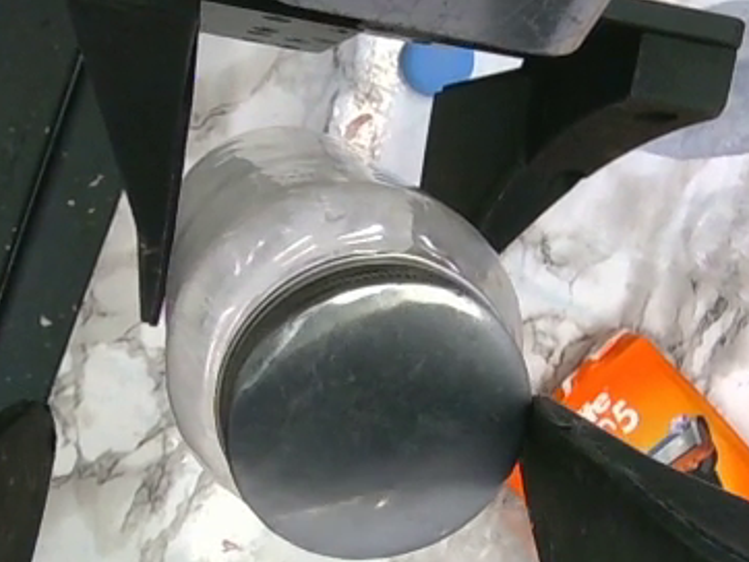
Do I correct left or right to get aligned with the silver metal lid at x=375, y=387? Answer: Right, that's it.
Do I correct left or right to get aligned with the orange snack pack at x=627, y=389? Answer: Right, that's it.
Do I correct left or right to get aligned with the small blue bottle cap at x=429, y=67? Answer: Right, that's it.
